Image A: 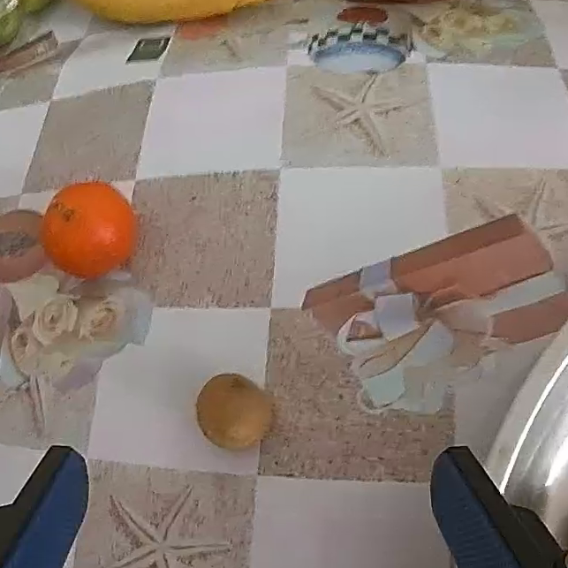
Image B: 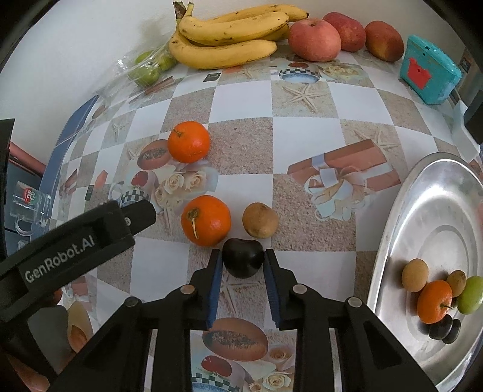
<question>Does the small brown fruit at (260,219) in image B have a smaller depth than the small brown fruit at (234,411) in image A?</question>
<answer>yep</answer>
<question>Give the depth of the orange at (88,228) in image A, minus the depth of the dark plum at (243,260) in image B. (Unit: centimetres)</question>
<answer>8.5 centimeters</answer>
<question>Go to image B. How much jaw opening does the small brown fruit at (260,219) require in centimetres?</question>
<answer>approx. 2.5 centimeters</answer>
